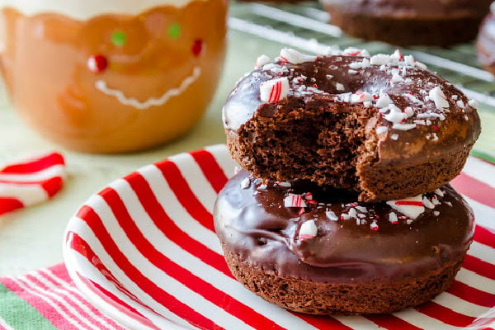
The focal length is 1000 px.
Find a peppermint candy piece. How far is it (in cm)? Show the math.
Location: (408, 206)
Endpoints: (387, 203), (424, 207)
Span in pixels = sqrt((424 - 387)^2 + (207 - 203)^2) = 37 px
Actual span ≈ 1.2 cm
Distance = focal length * actual span / span in pixels = 1000 * 1.2 / 37 = 32.4 cm
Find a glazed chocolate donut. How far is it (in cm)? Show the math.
Location: (340, 245)
Endpoints: (219, 235), (464, 255)
Span in pixels = sqrt((464 - 219)^2 + (255 - 235)^2) = 246 px
Actual span ≈ 7.7 cm
Distance = focal length * actual span / span in pixels = 1000 * 7.7 / 246 = 31.3 cm
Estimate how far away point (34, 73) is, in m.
0.42
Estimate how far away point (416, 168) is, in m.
0.30
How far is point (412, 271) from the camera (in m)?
0.31
